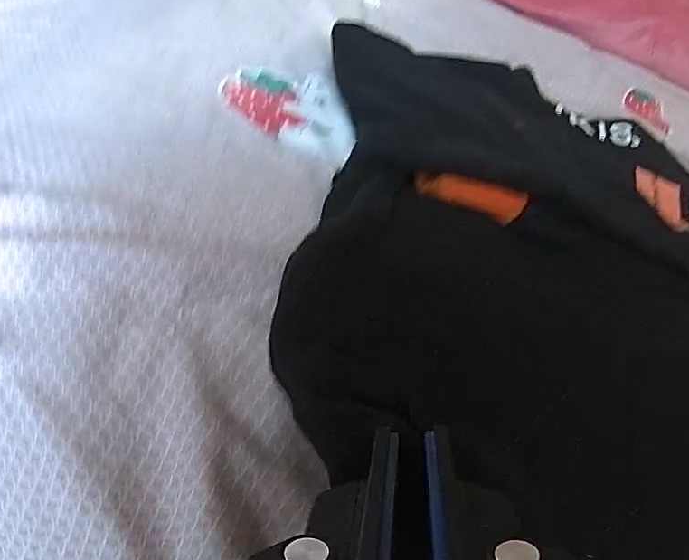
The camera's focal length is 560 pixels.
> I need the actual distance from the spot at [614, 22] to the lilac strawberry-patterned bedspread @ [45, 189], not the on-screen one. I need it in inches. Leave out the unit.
25.0
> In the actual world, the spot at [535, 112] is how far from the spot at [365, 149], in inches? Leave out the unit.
7.3
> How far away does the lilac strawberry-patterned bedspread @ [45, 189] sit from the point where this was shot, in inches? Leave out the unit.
7.9
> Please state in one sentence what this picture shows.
The picture shows a black piece of clothing lying on a pale patterned fabric, viewed from just behind a gripper.
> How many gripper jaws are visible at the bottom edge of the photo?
Two jaws
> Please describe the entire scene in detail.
A black garment with orange patches and partly visible white lettering lies on a pale, textured fabric decorated with red and green strawberry-like prints. A pinkish-red material is visible in the upper right corner. The dark jaws of a gripper extend into the view from the bottom edge.
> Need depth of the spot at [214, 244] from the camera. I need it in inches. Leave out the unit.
8.1
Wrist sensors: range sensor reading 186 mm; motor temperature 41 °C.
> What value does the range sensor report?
The range sensor reports 186 mm.
